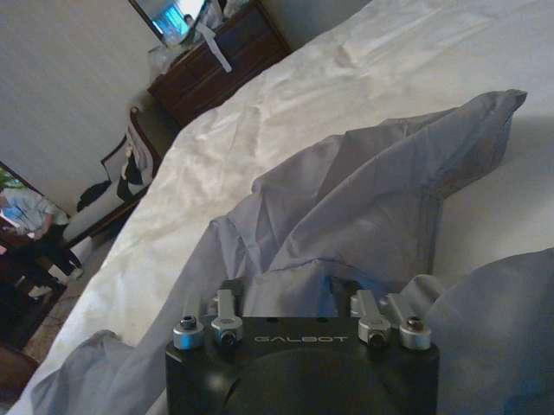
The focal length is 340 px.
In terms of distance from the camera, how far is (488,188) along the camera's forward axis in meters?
0.30

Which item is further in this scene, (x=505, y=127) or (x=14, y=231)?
(x=14, y=231)

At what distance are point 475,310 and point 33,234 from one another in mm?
4011

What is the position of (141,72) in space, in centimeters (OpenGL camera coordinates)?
(-125.8, 131.8, -322.7)

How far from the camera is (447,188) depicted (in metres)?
0.31

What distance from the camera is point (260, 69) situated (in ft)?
8.98

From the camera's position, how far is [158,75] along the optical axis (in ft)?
9.43

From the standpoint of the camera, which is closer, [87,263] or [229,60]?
[229,60]

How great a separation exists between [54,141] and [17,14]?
1.19 m

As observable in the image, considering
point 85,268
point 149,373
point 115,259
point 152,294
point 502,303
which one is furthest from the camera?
point 85,268

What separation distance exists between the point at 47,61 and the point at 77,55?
0.31 metres

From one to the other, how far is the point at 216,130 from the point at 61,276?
10.922 ft

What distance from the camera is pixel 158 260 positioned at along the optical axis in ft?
1.96

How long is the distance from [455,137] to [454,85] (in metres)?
0.22

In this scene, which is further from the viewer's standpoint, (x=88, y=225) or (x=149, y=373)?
(x=88, y=225)

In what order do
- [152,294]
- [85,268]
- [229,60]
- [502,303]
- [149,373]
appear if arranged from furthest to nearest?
[85,268] → [229,60] → [152,294] → [149,373] → [502,303]

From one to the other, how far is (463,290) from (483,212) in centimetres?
13.8

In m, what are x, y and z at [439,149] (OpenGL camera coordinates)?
(0.137, 0.050, -0.278)

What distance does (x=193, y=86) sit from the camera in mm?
2841

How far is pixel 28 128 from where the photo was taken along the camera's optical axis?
11.664ft

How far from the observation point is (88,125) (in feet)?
11.57

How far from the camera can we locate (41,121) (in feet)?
11.52

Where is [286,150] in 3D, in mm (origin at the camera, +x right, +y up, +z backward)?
(24, 112, -638)
